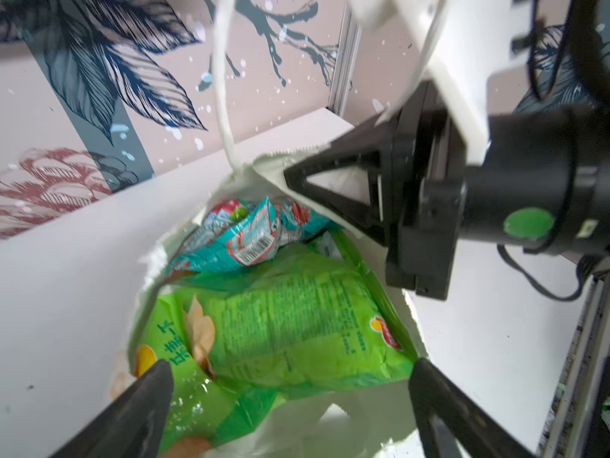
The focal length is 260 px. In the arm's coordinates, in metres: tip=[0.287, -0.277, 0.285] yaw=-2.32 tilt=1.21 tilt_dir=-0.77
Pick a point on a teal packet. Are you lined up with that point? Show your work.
Teal packet: pixel (239, 238)
Where the gripper would land if lowered vertically: (272, 442)
Error right in the image: about -0.038 m
Error up in the image: about 0.113 m
Image right, in the arm's axes = (cos(yaw), sin(yaw)) = (cos(-2.32), sin(-2.32)) = (-0.681, -0.732)
Image up, in the arm's axes = (-sin(yaw), cos(yaw)) = (0.732, -0.681)
Move = error right * image right + error up * image up = -0.038 * (-0.681, -0.732) + 0.113 * (0.732, -0.681) = (0.109, -0.049) m
New position = tip + move = (0.287, -0.277) + (0.109, -0.049) = (0.396, -0.326) m
Length of the move = sqrt(0.109^2 + (-0.049)^2) = 0.120 m
Lined up (within 0.02 m)? 0.120 >= 0.02, so no
